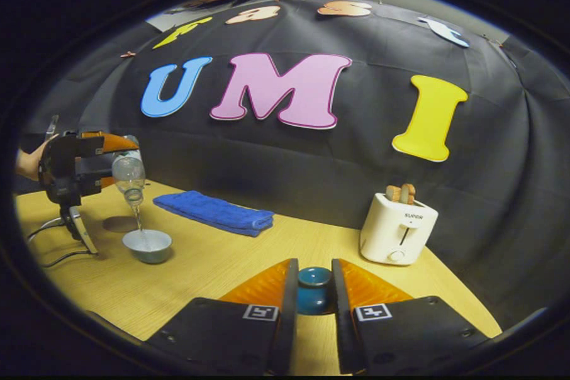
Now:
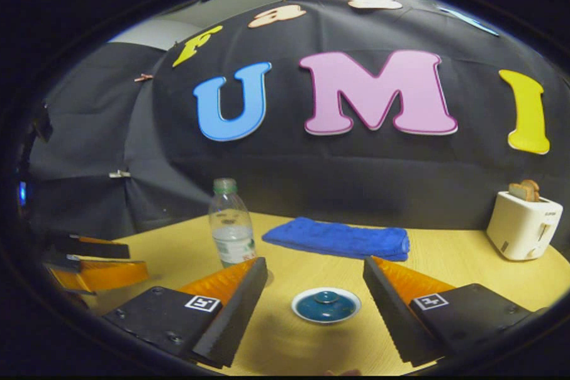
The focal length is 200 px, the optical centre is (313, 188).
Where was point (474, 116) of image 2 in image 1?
[359, 116]
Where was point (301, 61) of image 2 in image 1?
[232, 59]
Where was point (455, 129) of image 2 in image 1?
[332, 126]
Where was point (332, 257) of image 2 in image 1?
[196, 222]
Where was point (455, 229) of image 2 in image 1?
[331, 224]
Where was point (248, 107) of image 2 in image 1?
[179, 92]
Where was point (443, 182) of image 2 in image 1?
[316, 175]
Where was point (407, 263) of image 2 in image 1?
[256, 239]
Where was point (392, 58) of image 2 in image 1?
[305, 60]
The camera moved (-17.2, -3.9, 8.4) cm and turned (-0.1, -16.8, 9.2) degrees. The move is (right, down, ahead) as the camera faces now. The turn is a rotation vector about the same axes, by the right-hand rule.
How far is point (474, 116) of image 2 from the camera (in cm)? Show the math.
Same point in image 1: (359, 116)
Lens distortion: too large to triangulate
Depth by eye ~ 35.3 cm
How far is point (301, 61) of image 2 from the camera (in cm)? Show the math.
Same point in image 1: (232, 59)
Lens distortion: too large to triangulate
Depth by eye ~ 50.9 cm
